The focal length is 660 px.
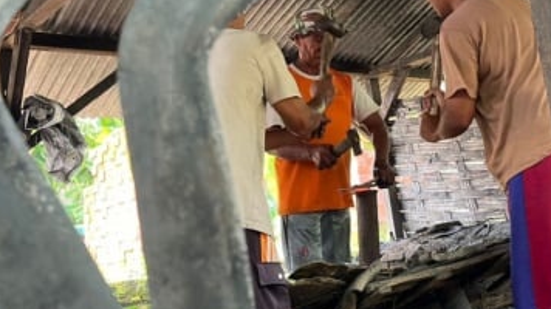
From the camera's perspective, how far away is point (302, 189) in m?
3.59

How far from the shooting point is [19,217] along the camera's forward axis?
626 mm

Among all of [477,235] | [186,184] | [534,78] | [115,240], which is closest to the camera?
[186,184]

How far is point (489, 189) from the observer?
7020 millimetres

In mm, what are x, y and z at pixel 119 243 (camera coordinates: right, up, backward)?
(-4107, -2354, -17796)

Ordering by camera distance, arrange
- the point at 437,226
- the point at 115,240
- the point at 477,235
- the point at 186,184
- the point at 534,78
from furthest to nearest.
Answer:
the point at 115,240
the point at 437,226
the point at 477,235
the point at 534,78
the point at 186,184

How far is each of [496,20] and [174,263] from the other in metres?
2.09

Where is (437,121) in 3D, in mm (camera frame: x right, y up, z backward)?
(649, 134, -2637)

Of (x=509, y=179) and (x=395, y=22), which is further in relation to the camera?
(x=395, y=22)

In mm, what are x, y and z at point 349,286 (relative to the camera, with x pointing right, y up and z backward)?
(320, -574, -2876)

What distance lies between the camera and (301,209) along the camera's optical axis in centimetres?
360

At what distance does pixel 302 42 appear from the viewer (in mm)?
3505

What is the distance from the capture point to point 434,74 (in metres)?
3.18

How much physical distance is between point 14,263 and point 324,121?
225cm

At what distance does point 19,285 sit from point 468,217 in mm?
6997

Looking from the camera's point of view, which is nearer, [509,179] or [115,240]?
[509,179]

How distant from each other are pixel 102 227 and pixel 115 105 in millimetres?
12581

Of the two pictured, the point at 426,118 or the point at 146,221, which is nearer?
the point at 146,221

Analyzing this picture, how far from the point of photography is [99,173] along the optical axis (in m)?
19.0

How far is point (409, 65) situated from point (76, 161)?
3631 millimetres

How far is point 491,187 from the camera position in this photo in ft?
22.9

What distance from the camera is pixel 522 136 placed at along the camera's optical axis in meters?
2.38

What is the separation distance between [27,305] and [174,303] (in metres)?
0.13
